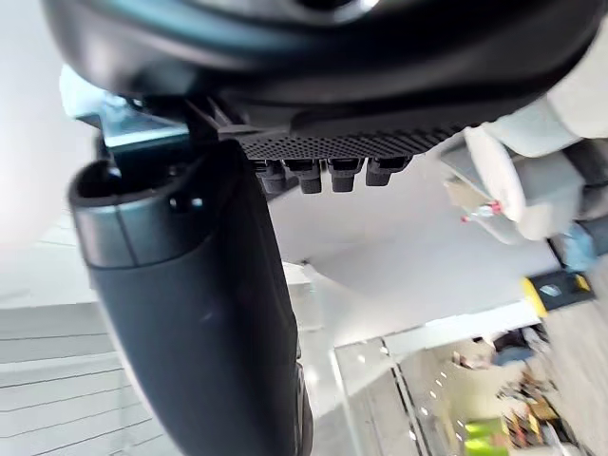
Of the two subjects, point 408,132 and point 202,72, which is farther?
point 408,132

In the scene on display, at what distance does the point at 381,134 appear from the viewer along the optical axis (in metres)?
0.07

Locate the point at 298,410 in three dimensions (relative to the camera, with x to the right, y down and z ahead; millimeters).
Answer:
(-4, 57, 91)

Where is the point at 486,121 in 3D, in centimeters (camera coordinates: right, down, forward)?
(3.6, -2.3, 5.9)

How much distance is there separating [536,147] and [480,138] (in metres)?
0.38

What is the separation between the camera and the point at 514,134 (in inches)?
39.57

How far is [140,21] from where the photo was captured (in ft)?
0.12

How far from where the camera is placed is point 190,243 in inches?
1.70

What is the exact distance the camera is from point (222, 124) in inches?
2.49

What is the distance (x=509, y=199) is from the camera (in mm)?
1293

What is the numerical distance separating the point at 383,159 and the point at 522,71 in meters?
0.07

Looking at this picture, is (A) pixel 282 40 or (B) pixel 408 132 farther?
(B) pixel 408 132

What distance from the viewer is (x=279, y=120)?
0.191 feet

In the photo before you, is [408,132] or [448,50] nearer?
[448,50]

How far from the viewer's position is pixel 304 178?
133 millimetres

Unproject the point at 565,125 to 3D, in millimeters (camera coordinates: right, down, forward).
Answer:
(830, -344, 931)

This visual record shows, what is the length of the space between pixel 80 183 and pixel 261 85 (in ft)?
0.11

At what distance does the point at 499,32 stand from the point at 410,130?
0.03m

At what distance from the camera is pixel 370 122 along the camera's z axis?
0.200 feet

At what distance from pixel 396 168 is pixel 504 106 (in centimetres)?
7.2
